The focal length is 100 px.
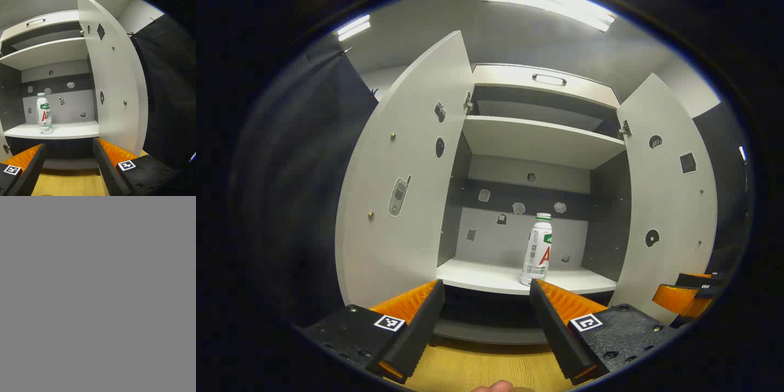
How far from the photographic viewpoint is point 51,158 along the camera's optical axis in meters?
0.410

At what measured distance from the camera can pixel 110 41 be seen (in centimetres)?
15.7

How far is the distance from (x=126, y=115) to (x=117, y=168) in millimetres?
100

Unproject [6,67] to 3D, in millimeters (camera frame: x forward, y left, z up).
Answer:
(357, 503, 215)

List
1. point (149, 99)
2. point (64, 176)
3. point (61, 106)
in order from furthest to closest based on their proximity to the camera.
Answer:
point (149, 99) > point (61, 106) > point (64, 176)

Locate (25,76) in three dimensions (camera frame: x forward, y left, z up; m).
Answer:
(0.579, 0.527, 0.194)

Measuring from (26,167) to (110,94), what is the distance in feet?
0.693

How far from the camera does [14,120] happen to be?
43.0cm

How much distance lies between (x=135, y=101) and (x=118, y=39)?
107 mm

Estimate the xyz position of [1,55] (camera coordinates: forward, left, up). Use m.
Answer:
(0.288, 0.479, 0.278)

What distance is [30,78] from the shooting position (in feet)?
1.947

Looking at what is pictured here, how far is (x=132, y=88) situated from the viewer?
0.133 metres

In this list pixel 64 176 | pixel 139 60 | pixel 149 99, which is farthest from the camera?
pixel 149 99

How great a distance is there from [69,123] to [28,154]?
52.1 cm

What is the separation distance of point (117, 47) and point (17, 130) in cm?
60.9

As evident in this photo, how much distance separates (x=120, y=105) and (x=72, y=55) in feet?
1.624

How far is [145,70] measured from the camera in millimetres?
964

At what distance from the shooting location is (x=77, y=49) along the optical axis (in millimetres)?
460

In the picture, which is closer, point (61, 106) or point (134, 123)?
point (134, 123)

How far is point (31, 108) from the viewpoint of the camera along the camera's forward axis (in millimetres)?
595

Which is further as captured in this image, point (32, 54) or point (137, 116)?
point (32, 54)

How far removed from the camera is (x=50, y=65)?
63.7 cm
